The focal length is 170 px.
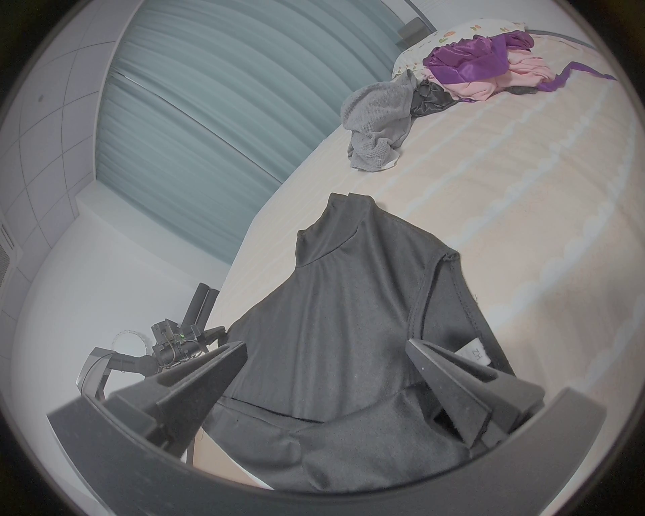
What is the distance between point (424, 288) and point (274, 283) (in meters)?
0.324

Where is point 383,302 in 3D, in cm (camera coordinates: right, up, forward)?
(5.9, -4.2, 15.7)

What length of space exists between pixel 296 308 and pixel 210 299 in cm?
233.2

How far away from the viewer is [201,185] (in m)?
1.570

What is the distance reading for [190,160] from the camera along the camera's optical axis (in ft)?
4.431

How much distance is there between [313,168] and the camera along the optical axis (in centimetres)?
73.1

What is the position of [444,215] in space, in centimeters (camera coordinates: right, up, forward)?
(12.9, 4.4, 15.7)

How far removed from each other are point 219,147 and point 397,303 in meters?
1.869

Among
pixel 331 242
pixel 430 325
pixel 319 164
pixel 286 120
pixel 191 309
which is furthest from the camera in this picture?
pixel 191 309

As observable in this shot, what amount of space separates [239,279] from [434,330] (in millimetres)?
723

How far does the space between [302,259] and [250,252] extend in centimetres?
56.3

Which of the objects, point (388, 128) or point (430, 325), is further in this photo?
point (388, 128)

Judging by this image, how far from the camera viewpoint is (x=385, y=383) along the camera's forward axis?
0.118 m

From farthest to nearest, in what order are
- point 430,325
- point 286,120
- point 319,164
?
point 286,120 > point 319,164 > point 430,325

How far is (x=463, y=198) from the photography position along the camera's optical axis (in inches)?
5.76

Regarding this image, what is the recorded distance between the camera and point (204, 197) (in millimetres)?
1672

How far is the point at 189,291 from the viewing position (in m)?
1.948

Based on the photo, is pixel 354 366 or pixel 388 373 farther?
pixel 354 366

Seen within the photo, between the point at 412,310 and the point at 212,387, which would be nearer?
the point at 212,387

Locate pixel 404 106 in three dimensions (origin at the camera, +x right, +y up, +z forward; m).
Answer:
(0.175, 0.321, 0.275)

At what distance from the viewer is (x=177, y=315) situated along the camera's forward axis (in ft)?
5.639

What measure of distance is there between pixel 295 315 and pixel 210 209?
2115mm

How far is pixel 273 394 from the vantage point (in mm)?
200
